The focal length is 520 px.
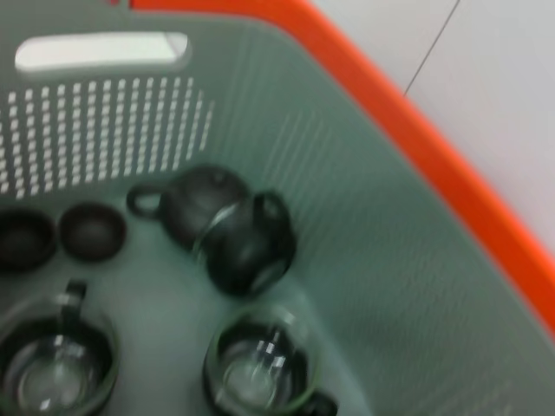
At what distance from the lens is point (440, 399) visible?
33.7cm

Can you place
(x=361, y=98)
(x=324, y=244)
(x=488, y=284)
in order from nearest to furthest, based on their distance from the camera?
(x=488, y=284) → (x=361, y=98) → (x=324, y=244)

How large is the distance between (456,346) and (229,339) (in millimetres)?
155

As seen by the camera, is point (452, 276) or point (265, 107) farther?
point (265, 107)

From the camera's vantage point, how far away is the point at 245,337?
0.391 metres

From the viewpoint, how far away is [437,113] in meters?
0.346

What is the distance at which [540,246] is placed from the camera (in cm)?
27.7

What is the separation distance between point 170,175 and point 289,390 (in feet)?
0.653

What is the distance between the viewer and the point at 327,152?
0.369m

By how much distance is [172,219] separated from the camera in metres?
0.418

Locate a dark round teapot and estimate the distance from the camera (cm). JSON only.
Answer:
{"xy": [195, 204], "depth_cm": 40.6}

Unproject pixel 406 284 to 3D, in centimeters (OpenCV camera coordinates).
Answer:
(7.9, 4.7, 33.9)

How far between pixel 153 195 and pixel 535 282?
0.987 ft

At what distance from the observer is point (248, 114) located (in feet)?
1.363

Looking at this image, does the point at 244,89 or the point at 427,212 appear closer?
the point at 427,212

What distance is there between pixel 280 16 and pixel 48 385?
29.0 centimetres

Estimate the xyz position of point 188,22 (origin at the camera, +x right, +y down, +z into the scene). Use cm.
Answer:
(-6.1, -12.3, 34.3)

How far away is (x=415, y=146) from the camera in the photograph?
313 millimetres
